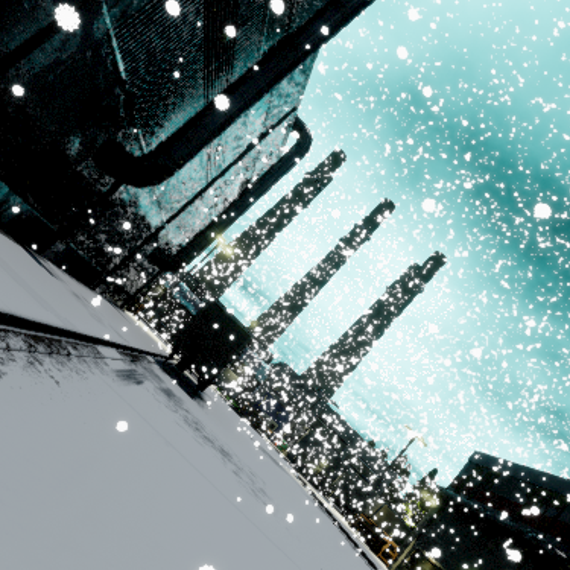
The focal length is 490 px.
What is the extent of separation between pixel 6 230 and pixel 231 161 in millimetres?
14376

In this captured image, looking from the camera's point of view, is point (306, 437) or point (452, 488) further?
point (306, 437)

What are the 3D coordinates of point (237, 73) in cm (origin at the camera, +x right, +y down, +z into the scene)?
(-172, -778, 1864)

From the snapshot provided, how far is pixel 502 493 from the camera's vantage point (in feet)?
101

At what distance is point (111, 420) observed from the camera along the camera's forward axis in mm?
6912

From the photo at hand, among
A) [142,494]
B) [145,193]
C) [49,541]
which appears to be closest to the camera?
[49,541]

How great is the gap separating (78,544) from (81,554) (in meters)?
0.10

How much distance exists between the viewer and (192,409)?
17905mm

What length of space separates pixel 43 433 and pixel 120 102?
38.5 ft

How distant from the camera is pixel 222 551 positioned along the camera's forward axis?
5860 mm

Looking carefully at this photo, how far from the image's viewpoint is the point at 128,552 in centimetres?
378

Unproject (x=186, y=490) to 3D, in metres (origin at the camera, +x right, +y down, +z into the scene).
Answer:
(-1.43, 3.00, 6.95)

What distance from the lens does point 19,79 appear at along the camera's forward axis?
1009cm

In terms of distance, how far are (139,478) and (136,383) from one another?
6529 mm

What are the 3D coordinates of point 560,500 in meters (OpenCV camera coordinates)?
(15.64, 12.31, 26.47)

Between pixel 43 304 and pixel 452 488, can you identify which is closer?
pixel 43 304

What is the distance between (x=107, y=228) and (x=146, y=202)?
7.18 feet

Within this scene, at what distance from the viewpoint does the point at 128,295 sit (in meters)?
32.0

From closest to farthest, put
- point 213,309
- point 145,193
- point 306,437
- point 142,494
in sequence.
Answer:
point 142,494, point 145,193, point 213,309, point 306,437

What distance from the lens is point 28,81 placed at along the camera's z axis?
10320mm

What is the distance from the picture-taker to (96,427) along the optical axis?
5970mm

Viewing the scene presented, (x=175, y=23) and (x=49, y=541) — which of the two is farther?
(x=175, y=23)

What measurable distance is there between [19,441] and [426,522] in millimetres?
36650
